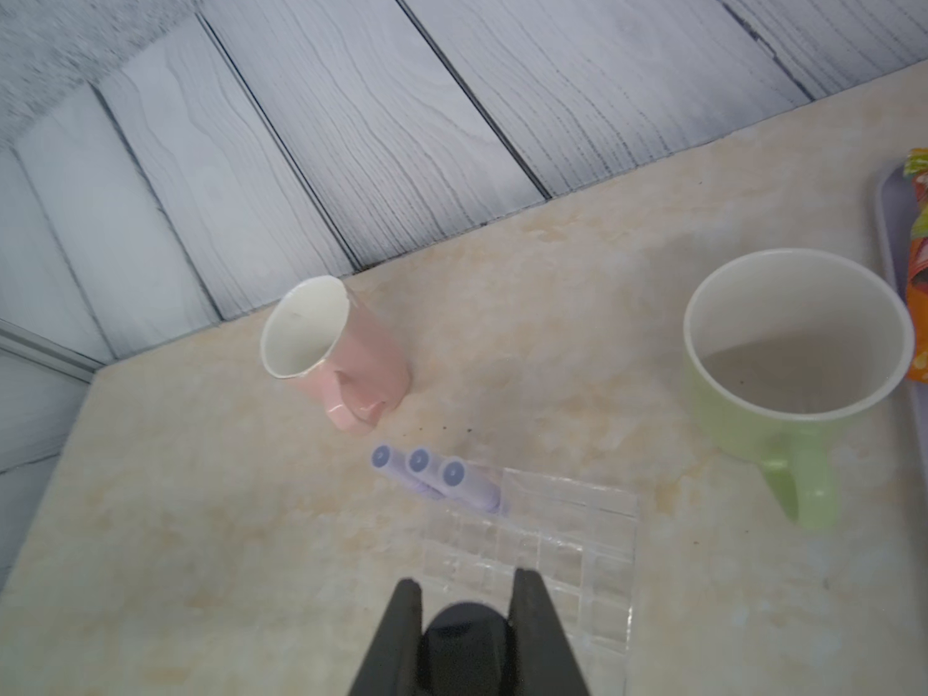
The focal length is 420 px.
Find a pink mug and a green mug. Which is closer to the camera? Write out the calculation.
Pink mug: at (327, 364), depth ≈ 29.1 cm
Green mug: at (797, 325), depth ≈ 22.8 cm
Depths: 22.8 < 29.1
Closer: green mug
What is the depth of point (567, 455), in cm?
30.2
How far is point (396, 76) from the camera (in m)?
0.35
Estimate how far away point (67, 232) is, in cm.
46.4
